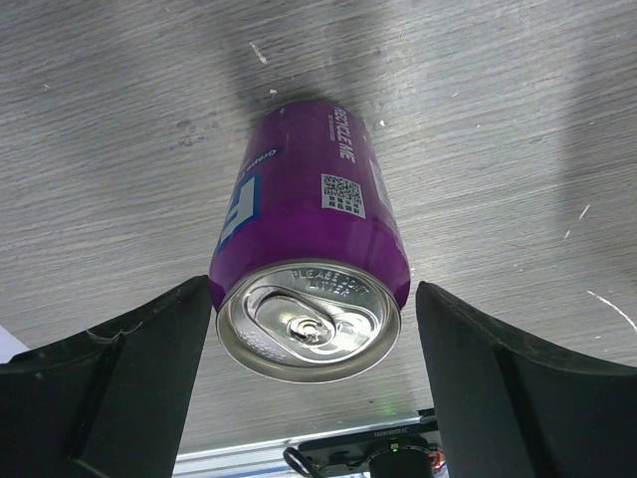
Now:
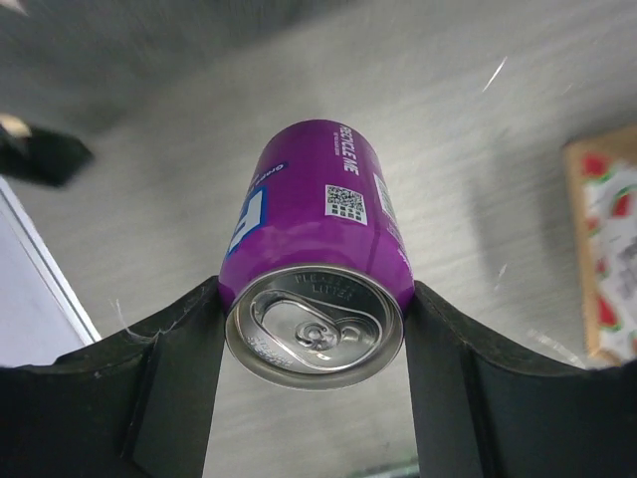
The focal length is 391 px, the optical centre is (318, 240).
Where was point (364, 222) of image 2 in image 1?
moved
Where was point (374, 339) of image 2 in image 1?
moved
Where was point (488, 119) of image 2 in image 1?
out of view
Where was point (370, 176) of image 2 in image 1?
moved
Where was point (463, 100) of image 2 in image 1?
out of view
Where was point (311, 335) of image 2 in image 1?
moved
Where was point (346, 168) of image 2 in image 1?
moved
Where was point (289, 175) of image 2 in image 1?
moved
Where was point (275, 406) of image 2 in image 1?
[231, 364]
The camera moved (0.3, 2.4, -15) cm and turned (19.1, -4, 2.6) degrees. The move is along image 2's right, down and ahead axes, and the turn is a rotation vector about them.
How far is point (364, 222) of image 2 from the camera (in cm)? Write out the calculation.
In image 1: it moved, so can't triangulate
Depth ≈ 11.4 cm
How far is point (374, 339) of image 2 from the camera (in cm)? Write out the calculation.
In image 1: it moved, so can't triangulate
Depth ≈ 11.9 cm
